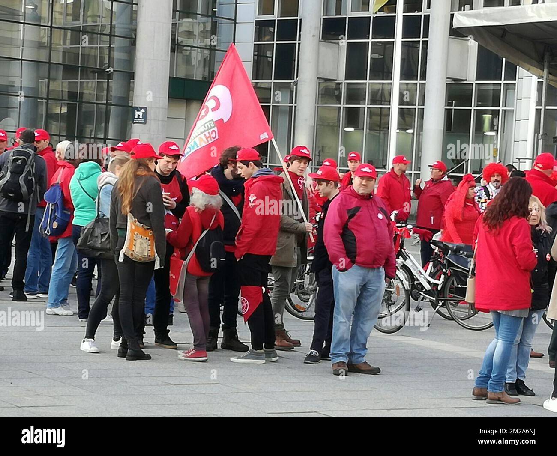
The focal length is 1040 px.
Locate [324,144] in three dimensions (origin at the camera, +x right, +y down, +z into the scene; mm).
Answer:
(1784, -3219, 40375)

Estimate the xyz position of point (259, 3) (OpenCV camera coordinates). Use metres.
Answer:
(-0.75, -8.78, 40.78)

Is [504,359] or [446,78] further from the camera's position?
[446,78]

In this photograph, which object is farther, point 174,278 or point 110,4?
point 110,4

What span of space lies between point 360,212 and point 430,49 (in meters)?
26.5

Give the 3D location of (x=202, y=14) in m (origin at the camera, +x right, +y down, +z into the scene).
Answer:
(-2.67, -7.56, 36.84)

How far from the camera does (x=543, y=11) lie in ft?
44.4

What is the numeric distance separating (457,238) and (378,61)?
2524 centimetres

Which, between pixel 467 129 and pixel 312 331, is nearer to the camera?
pixel 312 331

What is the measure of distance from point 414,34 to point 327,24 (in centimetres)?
390

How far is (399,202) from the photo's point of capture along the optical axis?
15.9 meters

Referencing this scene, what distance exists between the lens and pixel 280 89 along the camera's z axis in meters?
40.5

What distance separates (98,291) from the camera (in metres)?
12.1

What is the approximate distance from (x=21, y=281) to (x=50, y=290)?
0.95 metres

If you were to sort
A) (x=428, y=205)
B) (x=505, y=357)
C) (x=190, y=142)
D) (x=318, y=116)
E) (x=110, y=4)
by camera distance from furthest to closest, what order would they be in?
1. (x=318, y=116)
2. (x=110, y=4)
3. (x=428, y=205)
4. (x=190, y=142)
5. (x=505, y=357)

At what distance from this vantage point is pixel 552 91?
2916 centimetres

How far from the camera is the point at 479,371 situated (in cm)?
877

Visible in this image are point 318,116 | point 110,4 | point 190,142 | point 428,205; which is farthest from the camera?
point 318,116

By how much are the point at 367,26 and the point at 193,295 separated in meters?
30.0

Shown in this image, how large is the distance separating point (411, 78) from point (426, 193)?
21.7 metres

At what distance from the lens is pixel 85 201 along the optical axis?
11633mm

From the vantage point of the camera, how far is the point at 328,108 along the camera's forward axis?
39.9 meters

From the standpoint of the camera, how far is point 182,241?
9711 millimetres
